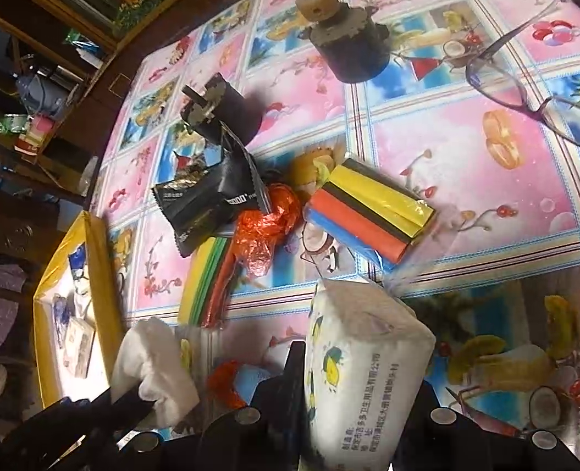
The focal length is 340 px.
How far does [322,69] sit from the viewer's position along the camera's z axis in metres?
0.329

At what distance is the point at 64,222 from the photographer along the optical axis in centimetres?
309.6

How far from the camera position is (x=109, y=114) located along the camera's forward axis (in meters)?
1.479

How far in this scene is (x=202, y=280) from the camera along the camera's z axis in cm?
28.9

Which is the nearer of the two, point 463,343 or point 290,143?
point 463,343

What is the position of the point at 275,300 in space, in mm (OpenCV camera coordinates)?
(-12, 50, 261)

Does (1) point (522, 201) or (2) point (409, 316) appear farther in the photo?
(1) point (522, 201)

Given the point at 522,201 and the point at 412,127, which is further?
the point at 412,127

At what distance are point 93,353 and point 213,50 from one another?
50.7 cm

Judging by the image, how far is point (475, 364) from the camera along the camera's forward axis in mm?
164

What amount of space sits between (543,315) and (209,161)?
287mm

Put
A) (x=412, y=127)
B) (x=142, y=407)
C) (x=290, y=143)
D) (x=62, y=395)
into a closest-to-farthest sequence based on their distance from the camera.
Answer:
(x=142, y=407), (x=412, y=127), (x=290, y=143), (x=62, y=395)

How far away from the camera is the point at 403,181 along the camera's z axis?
23.3cm

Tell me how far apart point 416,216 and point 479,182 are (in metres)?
0.053

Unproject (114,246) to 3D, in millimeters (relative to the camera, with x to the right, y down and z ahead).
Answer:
(-262, 11, 453)

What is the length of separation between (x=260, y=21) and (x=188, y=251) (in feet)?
1.278

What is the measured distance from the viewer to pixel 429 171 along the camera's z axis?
22.4 cm

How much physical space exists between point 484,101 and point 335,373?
0.243m

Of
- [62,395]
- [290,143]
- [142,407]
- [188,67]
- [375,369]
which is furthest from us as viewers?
[188,67]

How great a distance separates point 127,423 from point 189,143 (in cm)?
34.9

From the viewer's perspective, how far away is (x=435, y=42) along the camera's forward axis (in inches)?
10.35

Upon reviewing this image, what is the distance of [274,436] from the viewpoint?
0.073 metres

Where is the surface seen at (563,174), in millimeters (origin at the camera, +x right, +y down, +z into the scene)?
(174, -45, 164)
